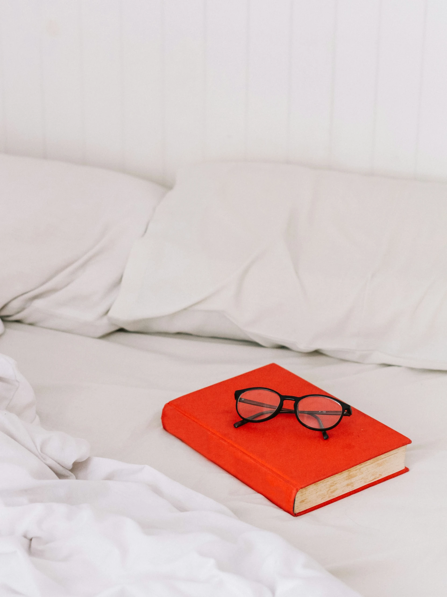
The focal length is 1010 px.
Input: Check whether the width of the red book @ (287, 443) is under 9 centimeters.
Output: no
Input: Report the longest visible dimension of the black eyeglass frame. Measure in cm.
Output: 13.1 centimeters
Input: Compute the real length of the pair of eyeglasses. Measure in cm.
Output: 13.2 centimeters
